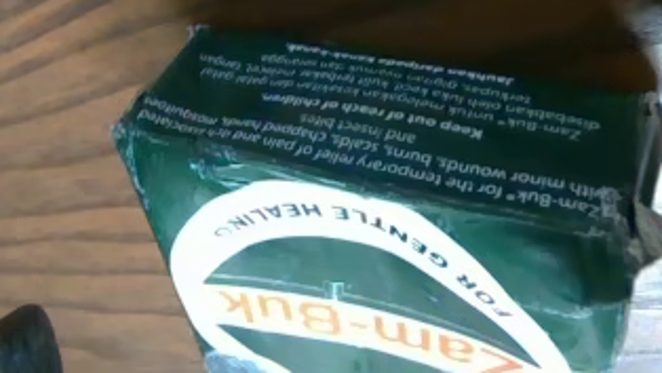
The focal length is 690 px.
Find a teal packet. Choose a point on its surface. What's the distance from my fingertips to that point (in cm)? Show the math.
Where the fingertips would meet: at (346, 347), depth ≈ 9.5 cm
Teal packet: at (407, 228), depth ≈ 7.3 cm
Ahead = object depth - fingertip depth = 7.3 - 9.5 = -2.2 cm
Right of the fingertips ≈ 0.7 cm
Down from the fingertips ≈ -2.1 cm
Total distance = sqrt(ahead^2 + right^2 + down^2) = sqrt((-2.2)^2 + 0.7^2 + (-2.1)^2) = 3.1 cm
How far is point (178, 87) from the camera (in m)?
0.089
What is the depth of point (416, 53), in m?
0.091
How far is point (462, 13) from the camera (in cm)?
8.5
